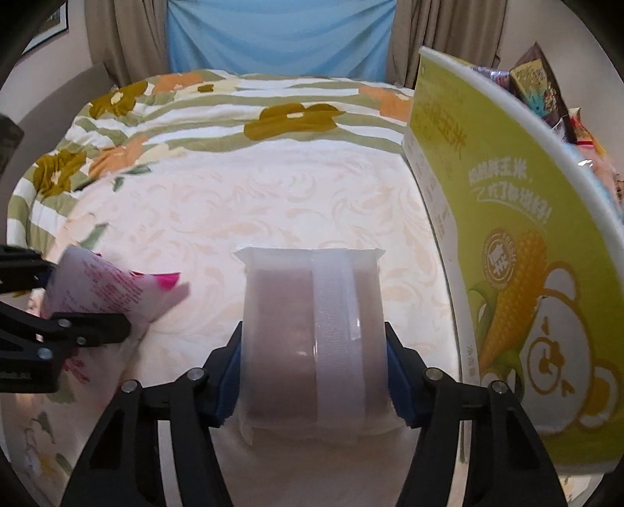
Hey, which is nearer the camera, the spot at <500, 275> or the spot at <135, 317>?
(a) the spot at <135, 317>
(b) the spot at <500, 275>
b
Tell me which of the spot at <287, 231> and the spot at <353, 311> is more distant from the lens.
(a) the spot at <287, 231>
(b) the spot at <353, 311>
a
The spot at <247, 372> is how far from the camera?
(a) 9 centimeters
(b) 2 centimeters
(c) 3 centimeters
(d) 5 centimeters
a
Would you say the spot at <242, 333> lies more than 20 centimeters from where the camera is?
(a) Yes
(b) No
b
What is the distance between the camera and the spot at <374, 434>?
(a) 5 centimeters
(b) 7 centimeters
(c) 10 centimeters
c
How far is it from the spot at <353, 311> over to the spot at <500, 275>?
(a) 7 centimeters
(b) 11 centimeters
a
